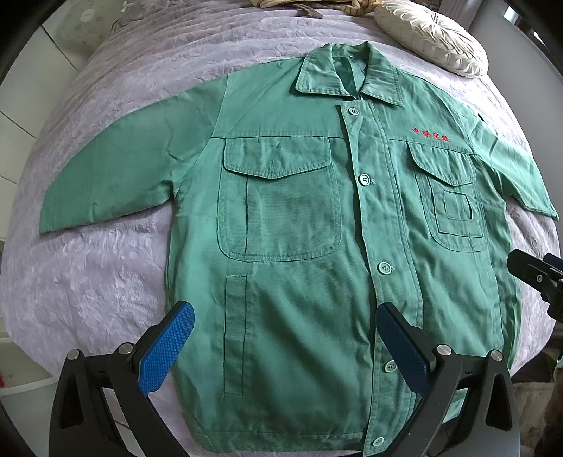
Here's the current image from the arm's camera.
Q1. Tell me the distance from the viewpoint to the lilac textured bedspread at (105, 281).
A1. 8.6 inches

Q2. Tell me the distance from the viewpoint to point (312, 258).
A2. 8.6 inches

Q3. Tell me the distance from the viewpoint to the green work jacket at (299, 229).
A3. 8.9 inches

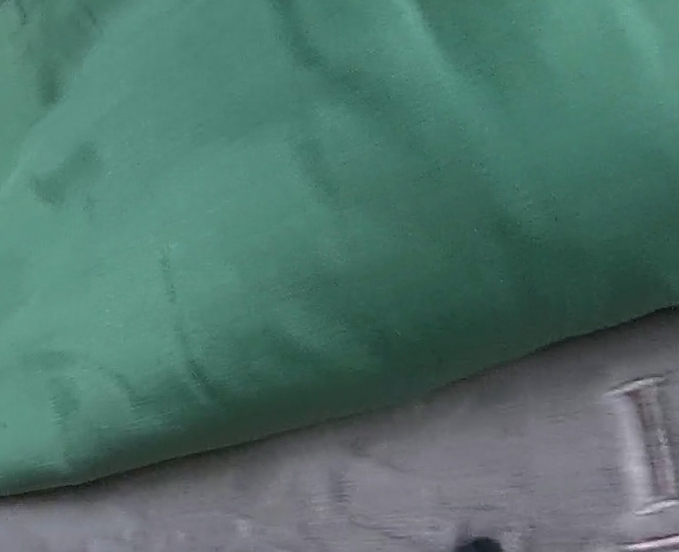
Q4. Tell me the distance from the viewpoint to point (284, 222).
A4. 5.0 inches

Q5. Tell me the distance from the viewpoint to point (176, 360).
A5. 5.4 inches

Q6. Tell me the distance from the viewpoint to point (124, 6).
A6. 7.1 inches

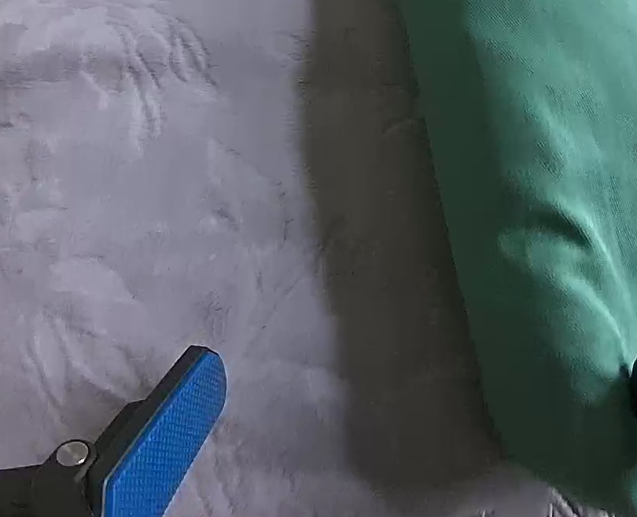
Q7. Tell me the distance from the viewpoint to the large green garment at (618, 84).
A7. 4.4 inches

Q8. Tell me the distance from the viewpoint to point (581, 253).
A8. 4.0 inches

Q9. Tell me the distance from the viewpoint to point (204, 265).
A9. 5.4 inches

